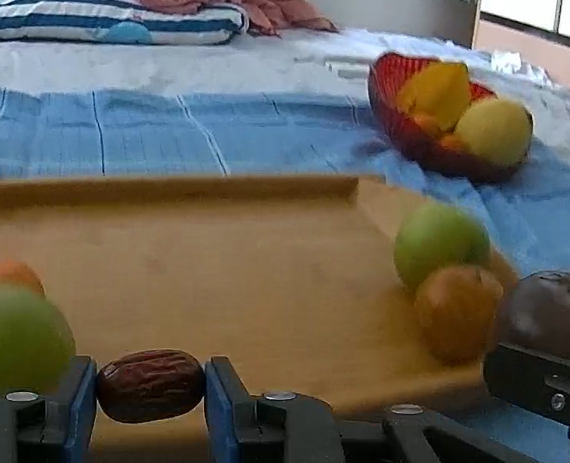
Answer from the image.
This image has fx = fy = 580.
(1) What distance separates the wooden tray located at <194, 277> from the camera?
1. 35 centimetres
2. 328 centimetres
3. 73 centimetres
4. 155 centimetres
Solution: 1
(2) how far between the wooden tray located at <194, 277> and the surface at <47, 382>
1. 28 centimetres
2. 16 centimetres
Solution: 2
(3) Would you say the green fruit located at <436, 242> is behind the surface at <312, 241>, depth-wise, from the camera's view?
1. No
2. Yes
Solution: 1
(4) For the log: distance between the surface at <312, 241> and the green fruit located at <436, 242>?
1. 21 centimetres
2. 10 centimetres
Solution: 2
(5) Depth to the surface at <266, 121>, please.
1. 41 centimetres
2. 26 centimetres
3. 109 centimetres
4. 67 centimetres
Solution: 4
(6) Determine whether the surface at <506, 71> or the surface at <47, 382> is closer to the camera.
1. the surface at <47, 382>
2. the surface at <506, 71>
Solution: 1
